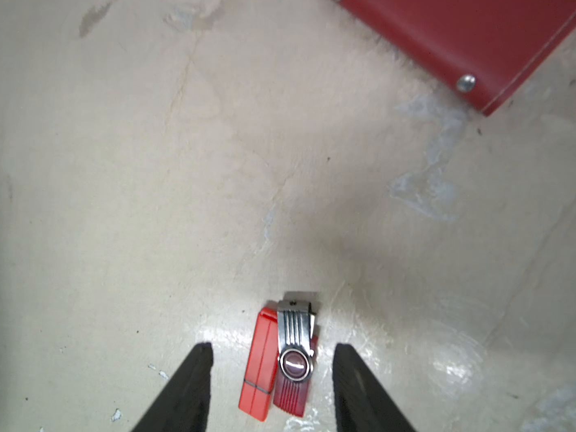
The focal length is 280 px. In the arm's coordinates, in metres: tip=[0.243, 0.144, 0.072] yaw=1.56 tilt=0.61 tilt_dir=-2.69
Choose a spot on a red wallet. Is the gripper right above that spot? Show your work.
Red wallet: pixel (476, 20)
Spot straight below the gripper: (302, 318)
Error right in the image ≈ 0.077 m
Error up in the image ≈ 0.126 m
Image right, in the arm's axes = (cos(yaw), sin(yaw)) = (cos(1.56), sin(1.56)) = (0.011, 1.000)
Image up, in the arm's axes = (-sin(yaw), cos(yaw)) = (-1.000, 0.011)
Move = error right × image right + error up × image up = 0.077 × (0.011, 1.000) + 0.126 × (-1.000, 0.011) = (-0.125, 0.078) m
New position = tip + move = (0.243, 0.144) + (-0.125, 0.078) = (0.118, 0.222) m
Distance to move = √((-0.125)² + 0.078²) = 0.147 m
Lined up (within 0.02 m)? 0.147 ≥ 0.02, so no
